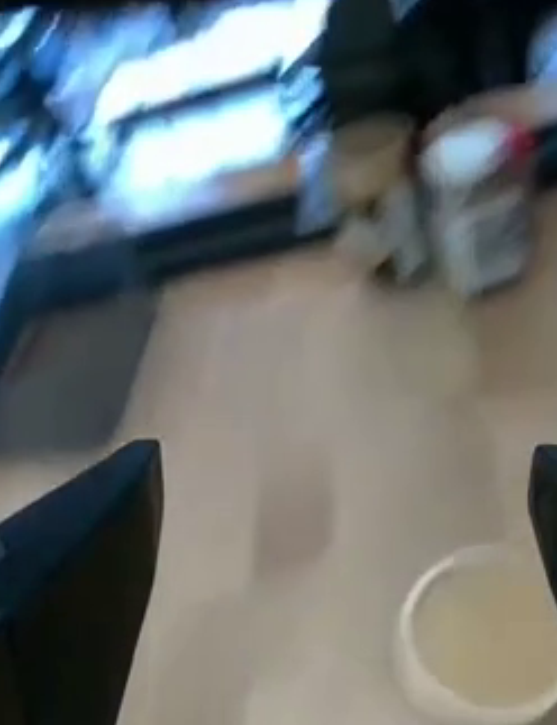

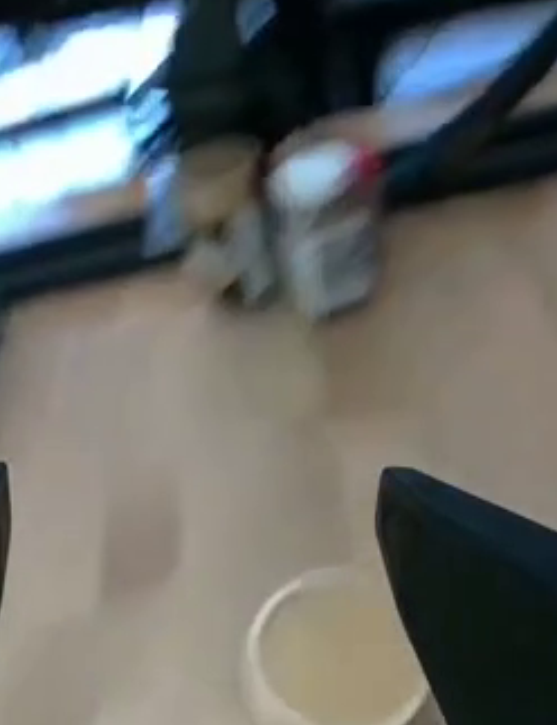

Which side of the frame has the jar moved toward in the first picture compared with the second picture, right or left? Right
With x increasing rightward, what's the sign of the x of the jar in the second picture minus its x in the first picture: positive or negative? Negative
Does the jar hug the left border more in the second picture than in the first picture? Yes
